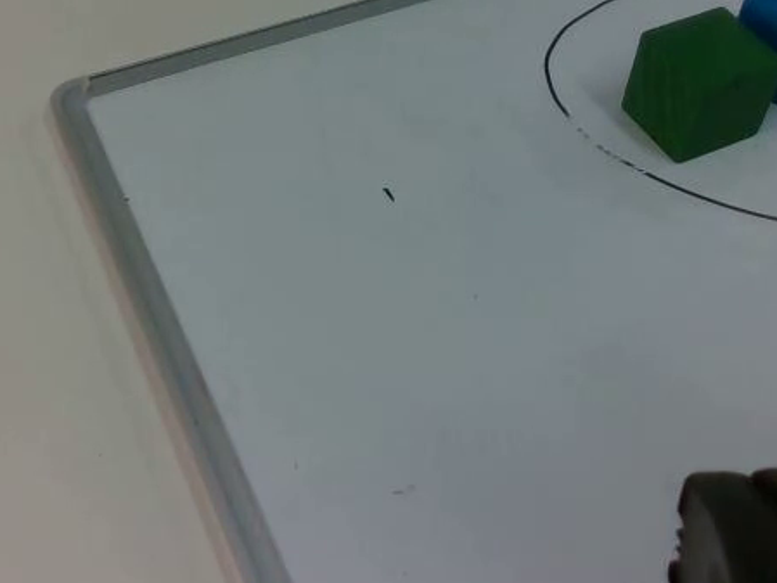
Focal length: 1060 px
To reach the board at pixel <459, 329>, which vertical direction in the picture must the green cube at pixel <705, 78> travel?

down

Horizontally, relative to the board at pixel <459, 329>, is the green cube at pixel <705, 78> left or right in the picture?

right

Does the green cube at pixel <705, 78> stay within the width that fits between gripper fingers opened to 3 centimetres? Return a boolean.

false

